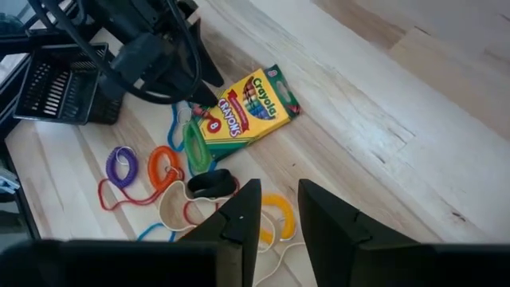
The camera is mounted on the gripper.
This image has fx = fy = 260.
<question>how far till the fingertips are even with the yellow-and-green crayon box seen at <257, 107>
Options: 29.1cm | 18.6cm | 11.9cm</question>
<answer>18.6cm</answer>
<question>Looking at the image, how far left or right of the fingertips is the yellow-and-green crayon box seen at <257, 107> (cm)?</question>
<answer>Left 0.9cm.</answer>
